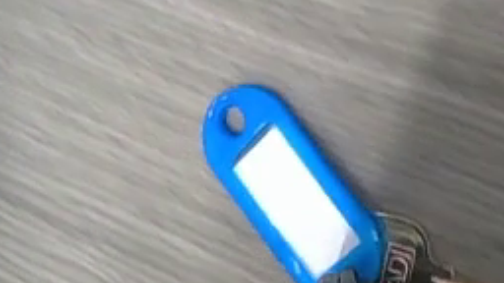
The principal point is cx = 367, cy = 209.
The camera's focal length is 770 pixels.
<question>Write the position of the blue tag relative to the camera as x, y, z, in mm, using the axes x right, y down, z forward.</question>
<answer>-11, 2, 150</answer>
